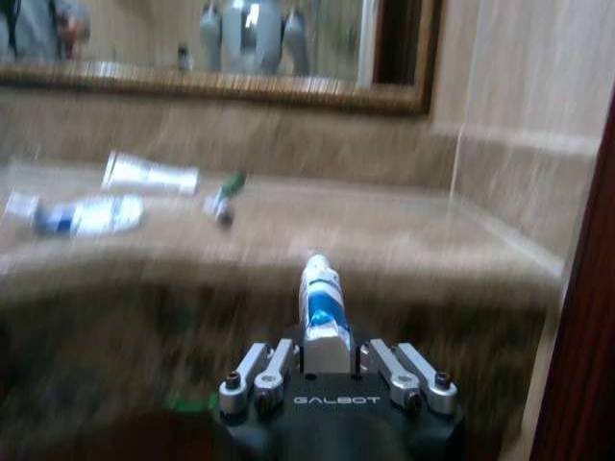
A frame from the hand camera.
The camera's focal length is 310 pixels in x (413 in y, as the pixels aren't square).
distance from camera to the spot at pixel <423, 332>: 0.401 m.
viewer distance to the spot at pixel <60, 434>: 0.439 m.
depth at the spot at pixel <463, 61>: 0.719 m.
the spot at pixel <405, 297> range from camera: 0.389 m.
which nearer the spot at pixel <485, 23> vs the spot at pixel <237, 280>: The spot at pixel <237, 280>.
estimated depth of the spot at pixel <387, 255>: 0.403 m.
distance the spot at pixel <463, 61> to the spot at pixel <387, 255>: 0.518 m.
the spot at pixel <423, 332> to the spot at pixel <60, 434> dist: 0.511 m.
